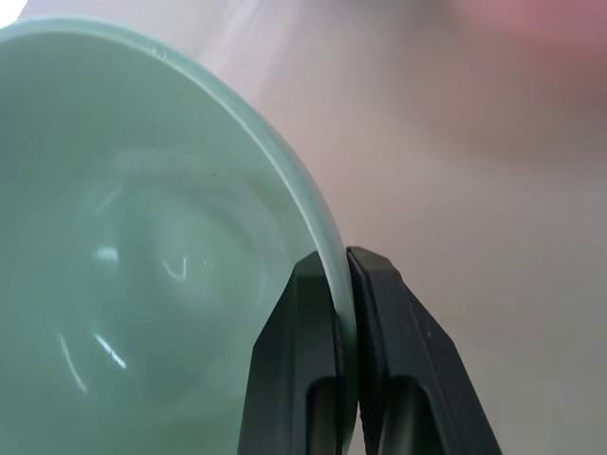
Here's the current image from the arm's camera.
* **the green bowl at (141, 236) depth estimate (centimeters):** 13.2
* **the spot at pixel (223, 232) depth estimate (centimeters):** 12.3
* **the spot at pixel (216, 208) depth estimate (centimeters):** 12.1
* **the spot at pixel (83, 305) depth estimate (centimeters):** 13.8
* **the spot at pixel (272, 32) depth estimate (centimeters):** 27.1
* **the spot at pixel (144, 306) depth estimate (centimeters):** 13.6
